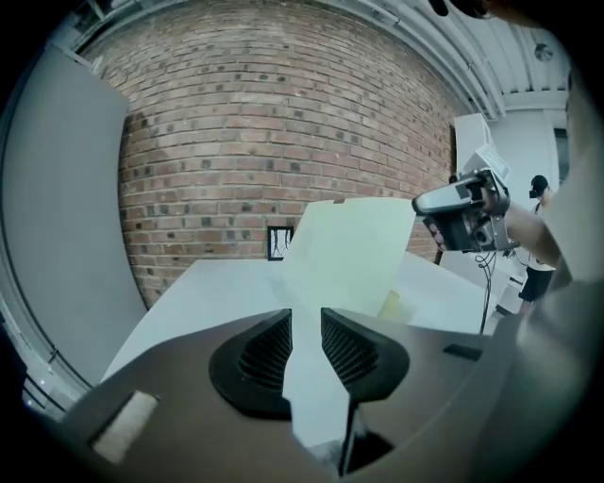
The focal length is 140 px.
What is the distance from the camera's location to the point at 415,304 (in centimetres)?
35.7

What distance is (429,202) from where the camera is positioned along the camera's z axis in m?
0.143

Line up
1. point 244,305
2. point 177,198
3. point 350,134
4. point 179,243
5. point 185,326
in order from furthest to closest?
point 350,134, point 179,243, point 177,198, point 244,305, point 185,326

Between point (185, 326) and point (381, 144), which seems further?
point (381, 144)

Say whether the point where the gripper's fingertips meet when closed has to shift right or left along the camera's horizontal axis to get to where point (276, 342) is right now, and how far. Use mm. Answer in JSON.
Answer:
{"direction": "left", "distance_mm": 25}

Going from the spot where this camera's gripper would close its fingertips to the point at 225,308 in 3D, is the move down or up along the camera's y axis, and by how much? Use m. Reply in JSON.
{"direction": "down", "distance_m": 0.126}

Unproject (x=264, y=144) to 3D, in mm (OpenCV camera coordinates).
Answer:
(-159, -386, 508)

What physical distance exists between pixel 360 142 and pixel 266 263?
730mm

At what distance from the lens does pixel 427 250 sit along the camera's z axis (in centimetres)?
97.3

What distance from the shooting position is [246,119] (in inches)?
17.95

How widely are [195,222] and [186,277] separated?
0.779 ft

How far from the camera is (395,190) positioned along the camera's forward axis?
727mm

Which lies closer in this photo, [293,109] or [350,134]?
[293,109]

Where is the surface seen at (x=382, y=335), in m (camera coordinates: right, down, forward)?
(0.037, 0.045, 0.054)

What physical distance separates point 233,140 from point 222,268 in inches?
20.40

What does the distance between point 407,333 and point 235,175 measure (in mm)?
640

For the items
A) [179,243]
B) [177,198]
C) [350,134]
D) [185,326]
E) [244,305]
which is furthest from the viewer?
[350,134]

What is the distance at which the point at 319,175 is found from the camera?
0.602m

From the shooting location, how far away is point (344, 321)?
7.7 cm

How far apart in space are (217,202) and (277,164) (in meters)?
0.293

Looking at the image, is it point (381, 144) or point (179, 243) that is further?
point (381, 144)

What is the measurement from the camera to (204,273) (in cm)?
46.7

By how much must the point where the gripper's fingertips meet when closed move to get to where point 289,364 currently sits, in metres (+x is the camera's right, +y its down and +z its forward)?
(-0.034, 0.170, 0.095)

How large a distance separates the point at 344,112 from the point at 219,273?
0.899 metres

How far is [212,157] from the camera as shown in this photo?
46.8 cm

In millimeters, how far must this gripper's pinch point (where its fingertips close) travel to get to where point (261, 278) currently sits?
410

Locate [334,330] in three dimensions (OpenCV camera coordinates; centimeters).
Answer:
(2.0, 5.9, 8.2)
